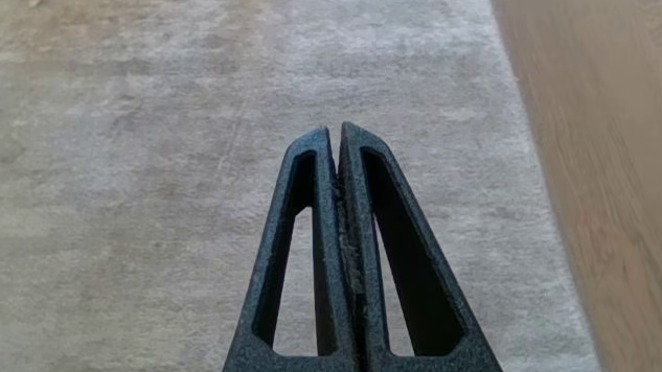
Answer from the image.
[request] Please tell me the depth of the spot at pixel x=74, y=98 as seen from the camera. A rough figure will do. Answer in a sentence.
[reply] In camera coordinates, the spot at pixel x=74, y=98 has a depth of 105 cm.
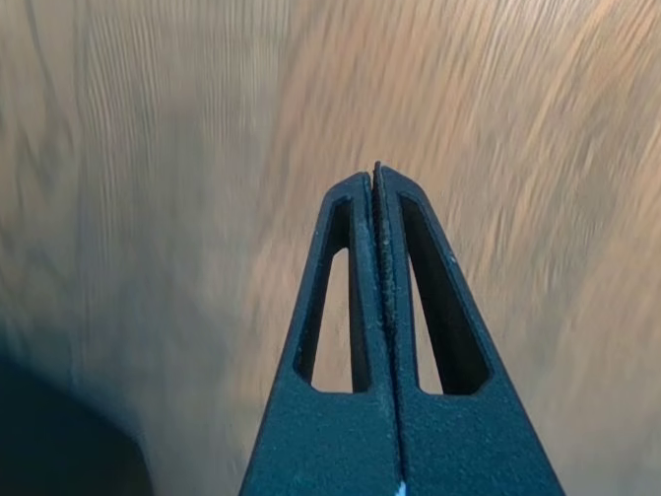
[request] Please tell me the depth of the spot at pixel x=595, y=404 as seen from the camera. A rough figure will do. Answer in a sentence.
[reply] In camera coordinates, the spot at pixel x=595, y=404 has a depth of 55 cm.
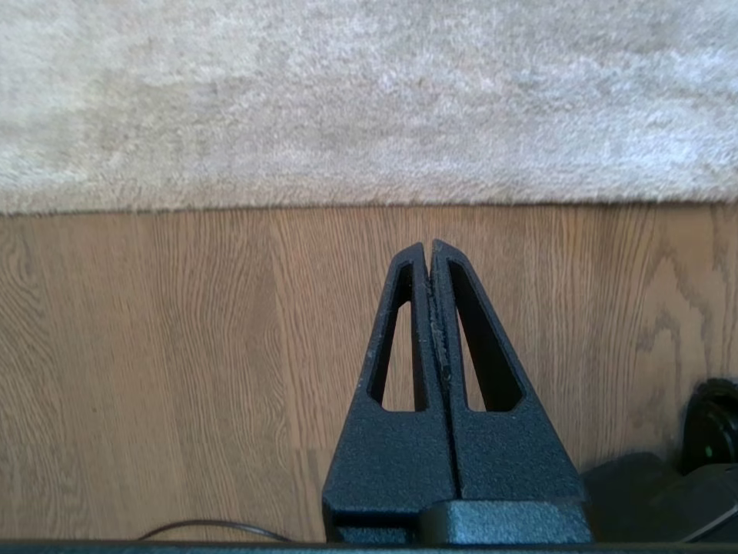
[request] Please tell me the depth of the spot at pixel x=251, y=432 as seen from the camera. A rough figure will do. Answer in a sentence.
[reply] In camera coordinates, the spot at pixel x=251, y=432 has a depth of 57 cm.
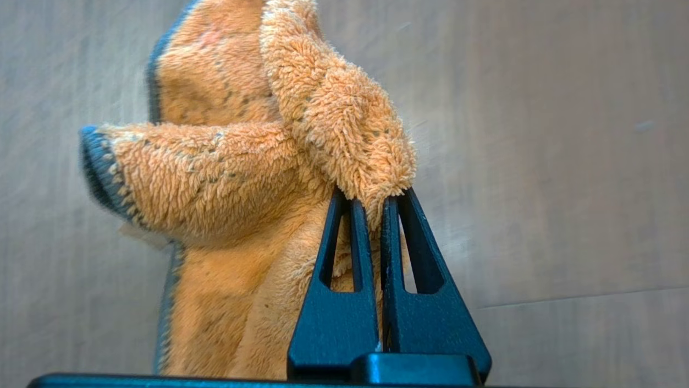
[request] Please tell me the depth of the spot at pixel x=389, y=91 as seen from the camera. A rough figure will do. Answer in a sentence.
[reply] In camera coordinates, the spot at pixel x=389, y=91 has a depth of 19 cm.
